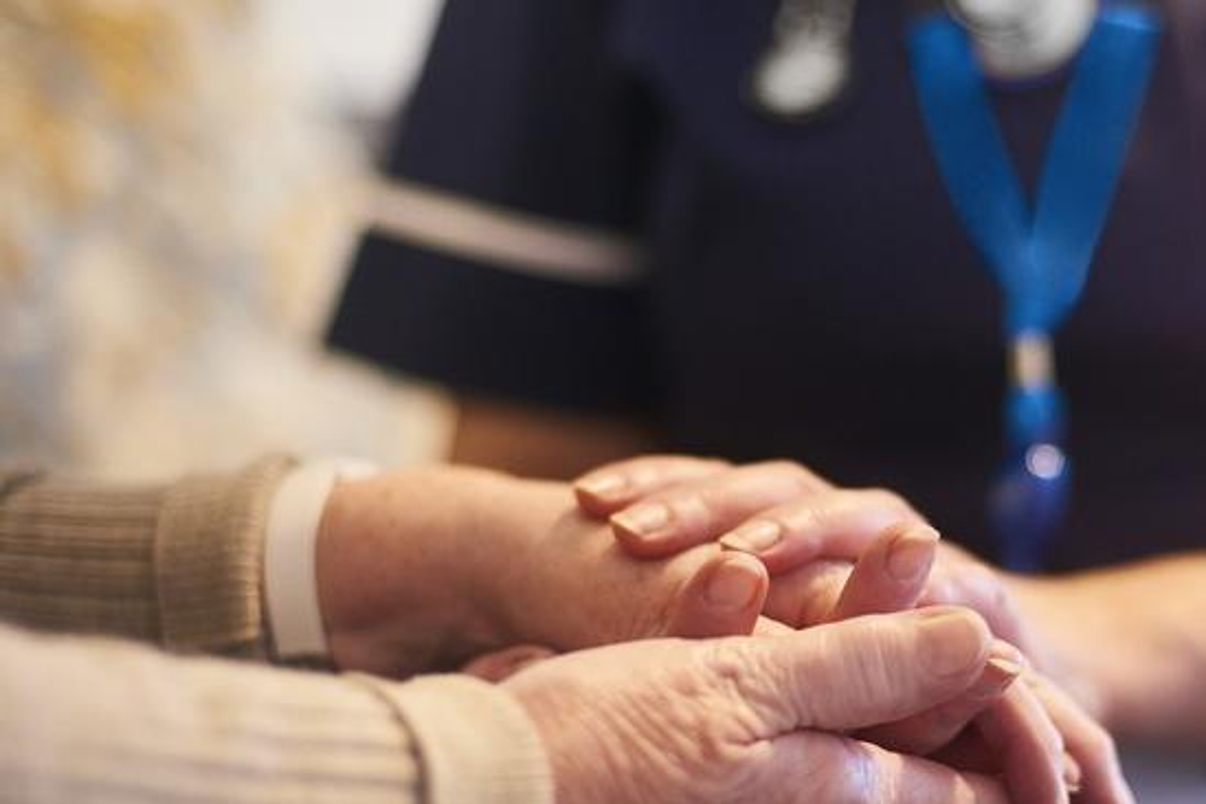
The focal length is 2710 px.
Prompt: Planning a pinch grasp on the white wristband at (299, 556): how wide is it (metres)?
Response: Approximately 0.016 metres.

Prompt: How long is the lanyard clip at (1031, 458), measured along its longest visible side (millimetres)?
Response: Approximately 87 millimetres.

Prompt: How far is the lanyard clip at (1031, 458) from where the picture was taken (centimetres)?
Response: Approximately 99.1 centimetres.

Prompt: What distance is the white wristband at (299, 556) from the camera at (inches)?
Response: Approximately 33.4 inches.

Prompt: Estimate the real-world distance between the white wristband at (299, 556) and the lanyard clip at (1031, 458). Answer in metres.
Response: Approximately 0.286 metres.

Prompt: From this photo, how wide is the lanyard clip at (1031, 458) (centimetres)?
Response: Approximately 2.3 centimetres.

